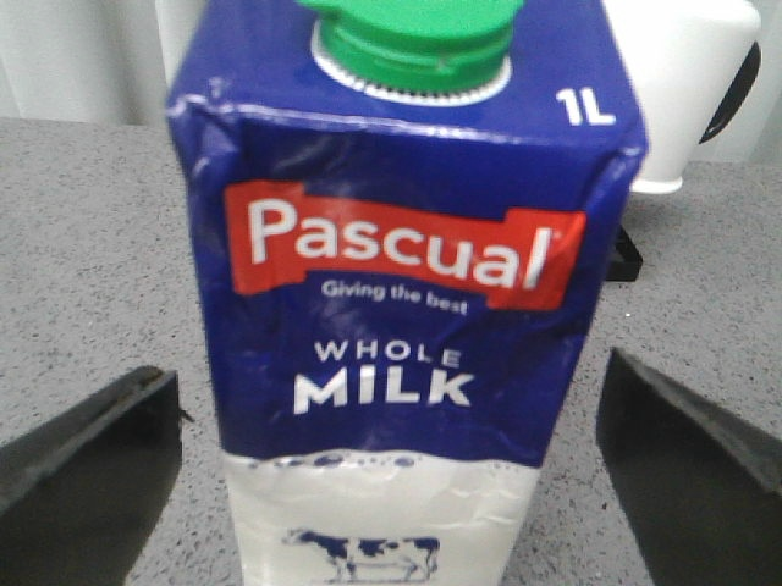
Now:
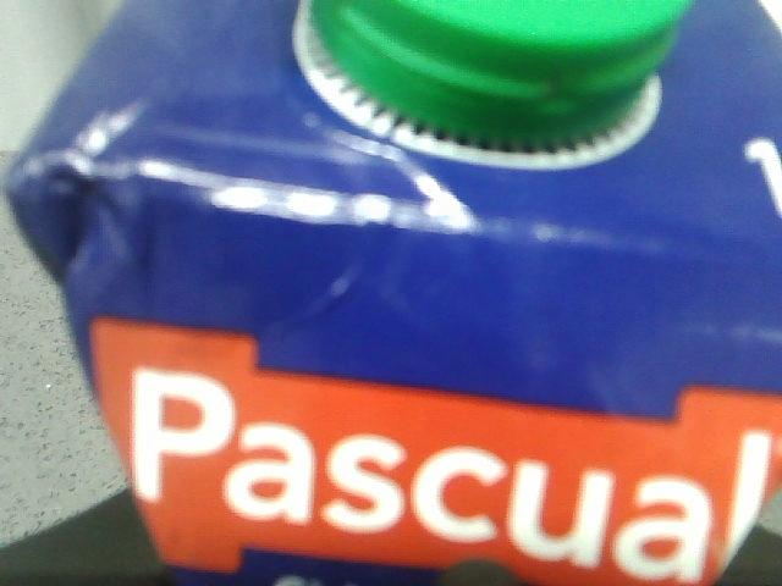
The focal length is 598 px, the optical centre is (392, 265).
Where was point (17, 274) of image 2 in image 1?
[54, 226]
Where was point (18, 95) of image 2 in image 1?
[41, 63]
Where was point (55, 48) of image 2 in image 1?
[75, 19]
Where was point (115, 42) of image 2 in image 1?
[222, 52]
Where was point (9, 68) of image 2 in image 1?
[32, 38]
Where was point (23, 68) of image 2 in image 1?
[46, 38]
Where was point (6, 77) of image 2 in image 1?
[30, 46]
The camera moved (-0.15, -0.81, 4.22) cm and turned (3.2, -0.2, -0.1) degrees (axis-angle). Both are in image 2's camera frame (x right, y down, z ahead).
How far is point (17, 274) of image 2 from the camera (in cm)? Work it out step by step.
Same point in image 1: (54, 226)
Lens distortion: small
Corrected for the turn = (54, 226) rotated by (-3.2, 0.2, 0.1) degrees = (57, 259)
Parallax in x = 57 − 17 = 40 px
Pixels from centre = 57 − 392 = -335 px
Depth = (focal length × move right − pixels from centre × move ahead) / parallax = (598 × (-0.15) − (-335) × 4.22) / 40 = (-89.7 − (-1413.7)) / 40 = 1324 / 40 = 33.1 cm
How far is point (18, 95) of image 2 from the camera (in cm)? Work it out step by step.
Same point in image 1: (41, 63)
Lens distortion: small
Corrected for the turn = (41, 63) rotated by (-3.2, 0.2, 0.1) degrees = (50, 99)
Parallax in x = 50 − 18 = 32 px
Pixels from centre = 50 − 392 = -342 px
Depth = (focal length × move right − pixels from centre × move ahead) / parallax = (598 × (-0.15) − (-342) × 4.22) / 32 = (-89.7 − (-1443.24)) / 32 = 1353.54 / 32 = 42.3 cm
